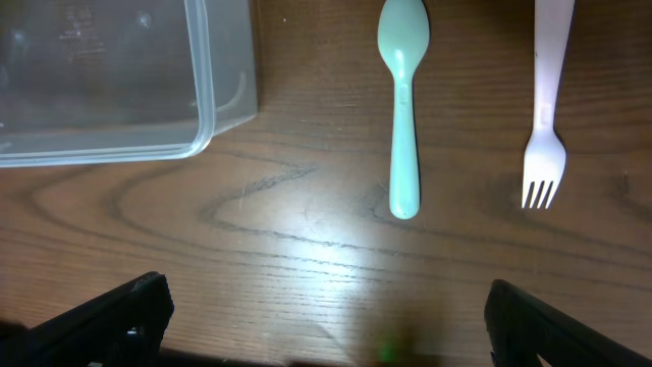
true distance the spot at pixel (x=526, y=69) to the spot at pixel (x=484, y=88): 0.03 meters
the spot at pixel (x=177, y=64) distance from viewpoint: 0.26 meters
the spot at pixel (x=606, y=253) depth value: 0.24 meters
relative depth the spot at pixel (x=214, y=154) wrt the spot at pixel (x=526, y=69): 0.06 meters
